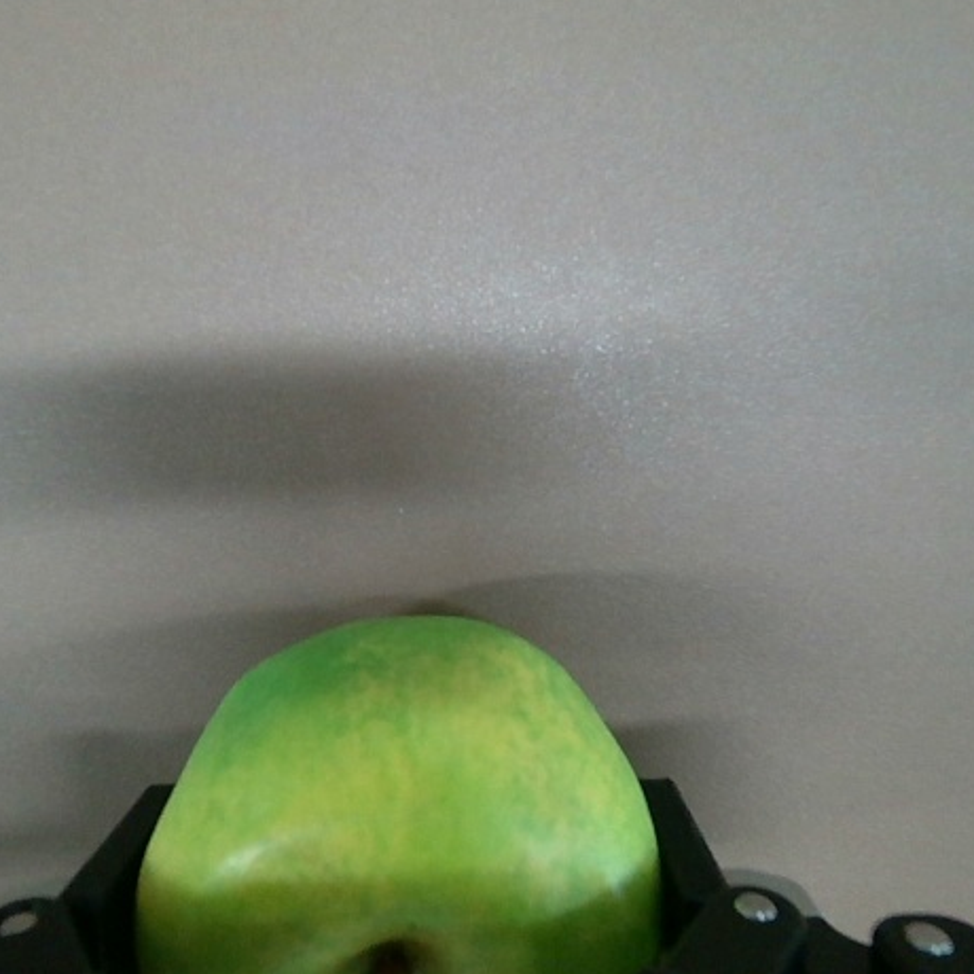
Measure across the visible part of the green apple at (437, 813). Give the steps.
Actual size: about 7.0 cm
Edges: (164, 813), (646, 813)
Apparent size = 646 - 164 = 482 px
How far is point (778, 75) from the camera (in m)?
0.157
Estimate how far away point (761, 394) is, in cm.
16.6
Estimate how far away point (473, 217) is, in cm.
15.9
